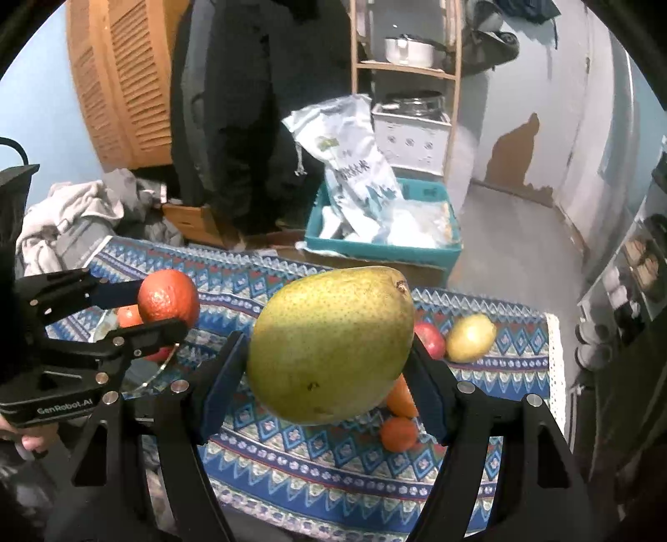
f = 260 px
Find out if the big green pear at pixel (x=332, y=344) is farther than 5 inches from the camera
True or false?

false

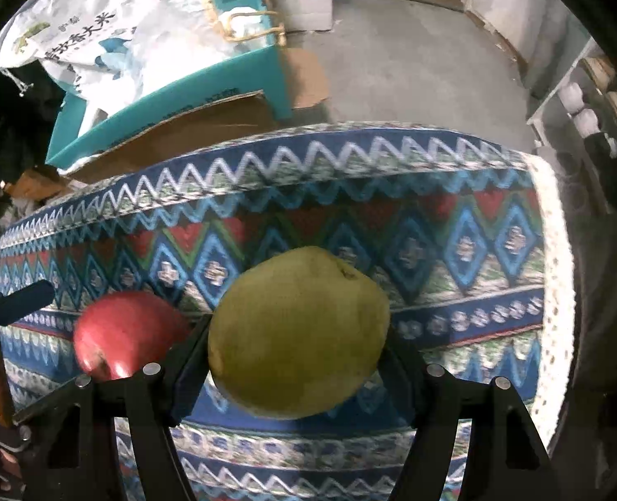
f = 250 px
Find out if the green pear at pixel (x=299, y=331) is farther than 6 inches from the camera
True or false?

false

